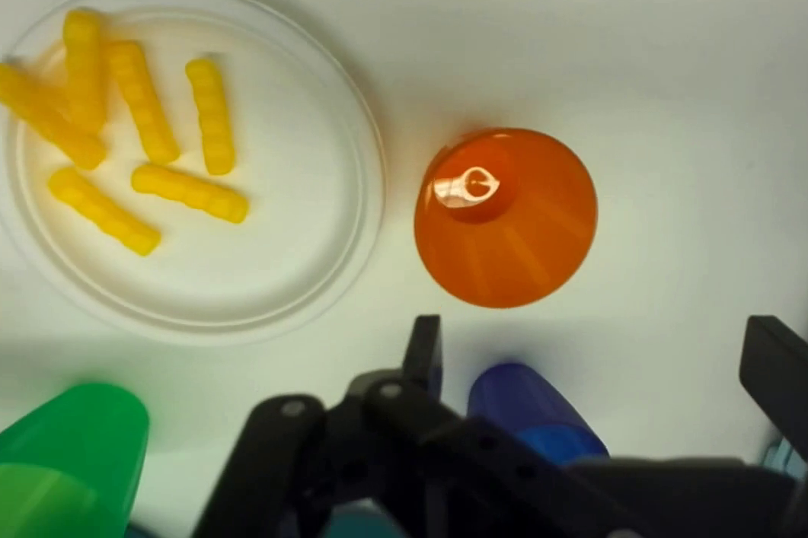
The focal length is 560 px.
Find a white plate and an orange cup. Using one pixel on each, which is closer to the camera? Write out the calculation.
White plate: pixel (295, 227), depth ≈ 29.7 cm
Orange cup: pixel (515, 249), depth ≈ 24.3 cm
Comparison: 24.3 < 29.7
Closer to the camera: orange cup
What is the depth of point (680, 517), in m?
0.08
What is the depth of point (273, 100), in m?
0.27
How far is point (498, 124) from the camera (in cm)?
29.6
